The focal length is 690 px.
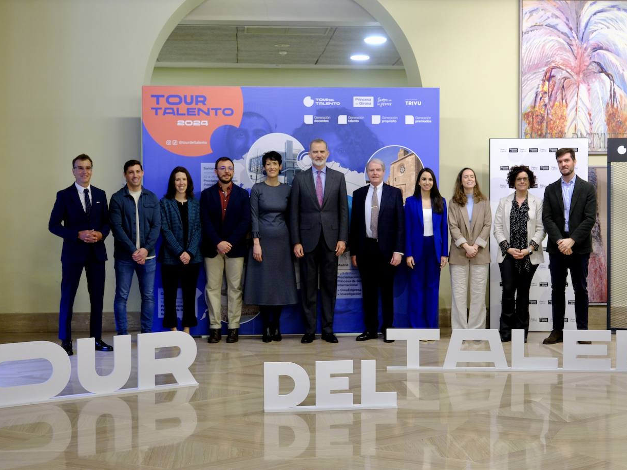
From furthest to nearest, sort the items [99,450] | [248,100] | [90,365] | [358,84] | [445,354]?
[358,84]
[248,100]
[445,354]
[90,365]
[99,450]

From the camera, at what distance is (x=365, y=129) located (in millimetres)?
6781

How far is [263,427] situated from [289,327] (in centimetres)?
316

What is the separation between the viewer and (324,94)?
22.3 ft

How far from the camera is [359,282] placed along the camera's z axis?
22.2 ft

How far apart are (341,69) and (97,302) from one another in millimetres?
7481

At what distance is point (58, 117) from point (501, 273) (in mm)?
4703

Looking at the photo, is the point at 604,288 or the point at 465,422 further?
the point at 604,288

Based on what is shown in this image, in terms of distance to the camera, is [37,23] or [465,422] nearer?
[465,422]

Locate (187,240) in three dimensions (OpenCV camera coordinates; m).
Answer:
(-1.15, 0.05, 6.36)

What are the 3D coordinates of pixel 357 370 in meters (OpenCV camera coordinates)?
(0.32, 0.98, 5.01)

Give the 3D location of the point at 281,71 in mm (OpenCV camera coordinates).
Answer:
(-552, -2839, 12066)

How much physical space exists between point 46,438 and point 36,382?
1.47m

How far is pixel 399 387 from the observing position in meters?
4.46

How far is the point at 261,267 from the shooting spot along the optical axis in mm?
6373

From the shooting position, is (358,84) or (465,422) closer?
(465,422)

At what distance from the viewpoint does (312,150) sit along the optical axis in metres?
6.43

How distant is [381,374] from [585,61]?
4.50 metres

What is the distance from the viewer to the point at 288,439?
3372 millimetres

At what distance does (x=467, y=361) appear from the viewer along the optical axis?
5.08m

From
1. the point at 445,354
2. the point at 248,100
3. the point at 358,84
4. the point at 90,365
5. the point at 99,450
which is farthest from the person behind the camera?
the point at 358,84

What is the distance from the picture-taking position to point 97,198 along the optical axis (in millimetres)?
5884

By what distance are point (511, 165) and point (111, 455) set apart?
5190 mm
